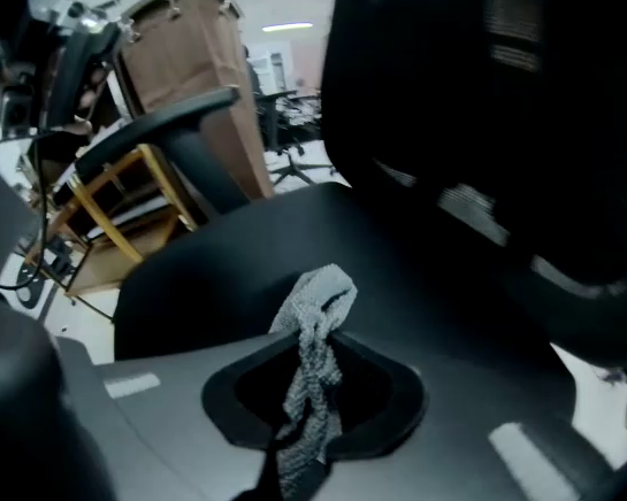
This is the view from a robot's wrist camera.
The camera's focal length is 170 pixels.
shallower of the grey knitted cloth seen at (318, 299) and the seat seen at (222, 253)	the grey knitted cloth
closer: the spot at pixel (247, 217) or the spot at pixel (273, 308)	the spot at pixel (273, 308)
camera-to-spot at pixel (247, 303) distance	0.172 metres
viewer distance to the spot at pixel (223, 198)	0.265 metres
